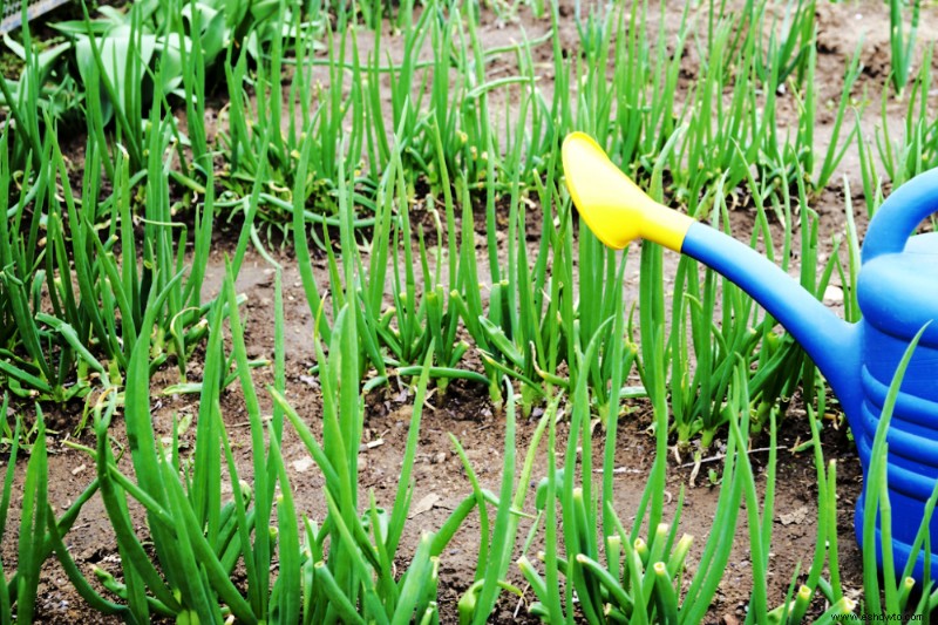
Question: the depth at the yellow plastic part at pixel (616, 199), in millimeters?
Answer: Estimated at 1228 millimeters.

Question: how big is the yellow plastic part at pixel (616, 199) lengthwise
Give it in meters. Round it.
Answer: Somewhere around 0.10 meters.

